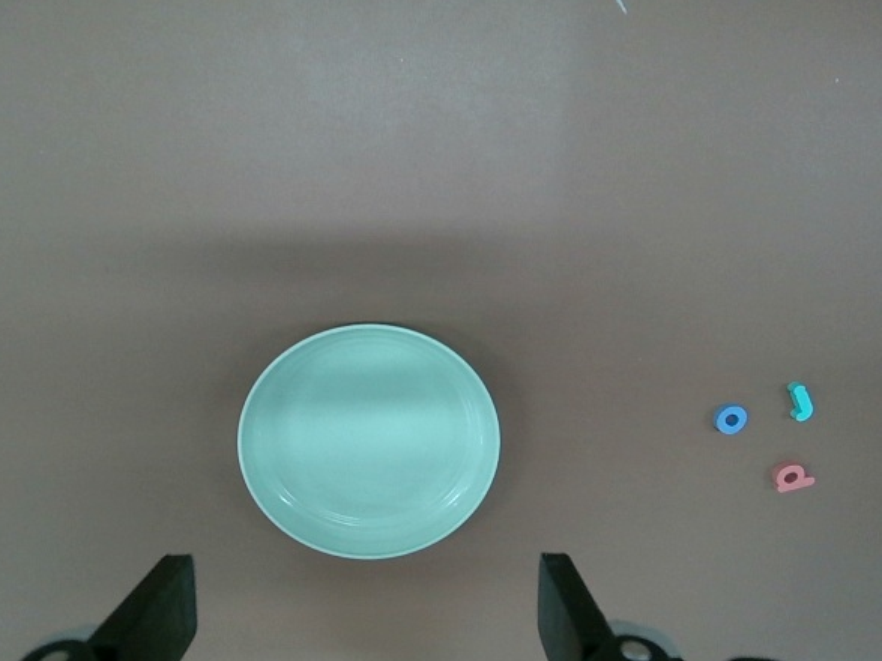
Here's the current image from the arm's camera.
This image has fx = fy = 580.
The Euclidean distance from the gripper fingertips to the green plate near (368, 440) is 30 centimetres.
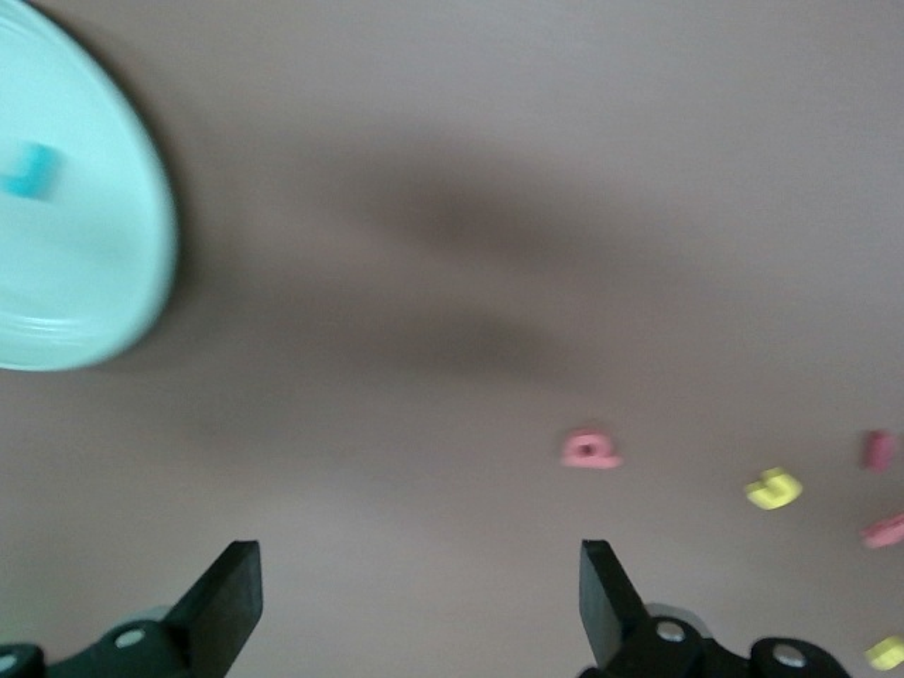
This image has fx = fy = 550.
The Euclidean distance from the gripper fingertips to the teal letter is 28 centimetres.
